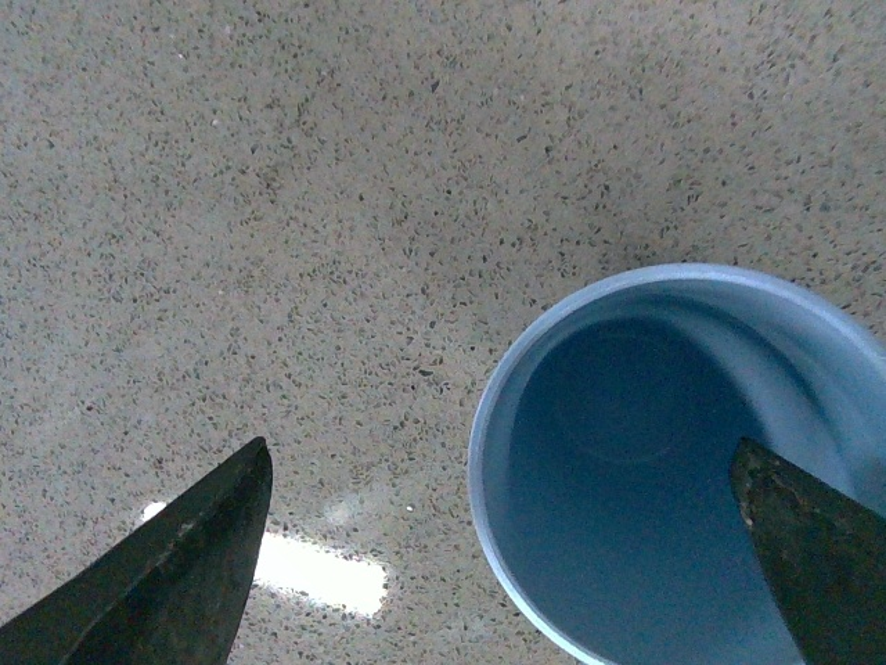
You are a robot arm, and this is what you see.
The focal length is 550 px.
Operator: Should the end effector go left or right so it's aligned with the blue cup?
Robot: I'd say right.
Operator: Compute the distance along the gripper's forward axis from the finger tips to the blue cup.
Robot: Roughly 3.2in.
